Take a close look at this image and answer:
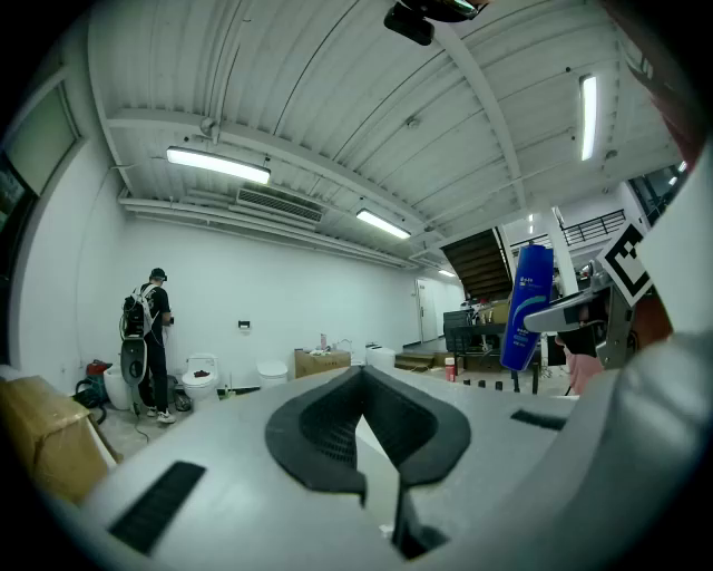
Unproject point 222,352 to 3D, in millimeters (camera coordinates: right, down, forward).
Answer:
(-1986, 1038, 1955)

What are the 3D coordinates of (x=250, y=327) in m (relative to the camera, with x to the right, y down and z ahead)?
(-1.671, 0.701, 2.296)

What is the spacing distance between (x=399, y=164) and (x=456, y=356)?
3145mm

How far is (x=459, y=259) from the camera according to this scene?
3.975 m

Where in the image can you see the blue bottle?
[526, 308]

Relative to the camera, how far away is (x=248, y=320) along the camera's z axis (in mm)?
2309

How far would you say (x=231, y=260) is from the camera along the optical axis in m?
2.315

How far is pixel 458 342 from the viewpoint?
10.140ft

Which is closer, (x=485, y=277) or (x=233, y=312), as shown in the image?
(x=233, y=312)

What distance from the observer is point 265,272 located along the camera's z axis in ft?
8.625

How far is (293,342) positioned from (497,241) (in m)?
4.802

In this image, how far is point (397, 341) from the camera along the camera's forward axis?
4207 millimetres

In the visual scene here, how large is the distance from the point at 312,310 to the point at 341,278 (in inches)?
37.30

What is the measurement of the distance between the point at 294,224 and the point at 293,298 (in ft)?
4.124

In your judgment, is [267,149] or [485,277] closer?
[267,149]

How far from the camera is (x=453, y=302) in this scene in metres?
6.942

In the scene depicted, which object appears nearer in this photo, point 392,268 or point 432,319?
point 392,268

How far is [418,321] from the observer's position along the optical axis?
195.02 inches
